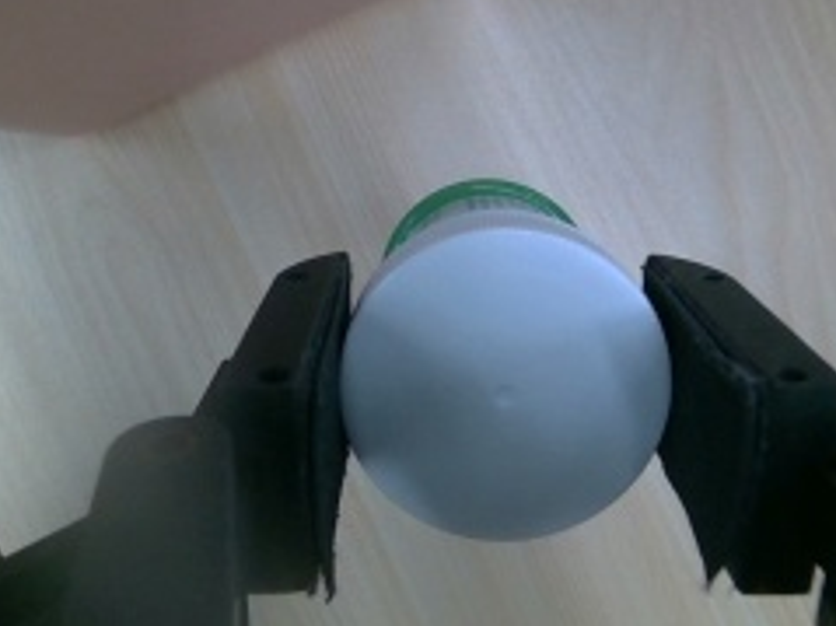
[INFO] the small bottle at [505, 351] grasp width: 3.8 cm
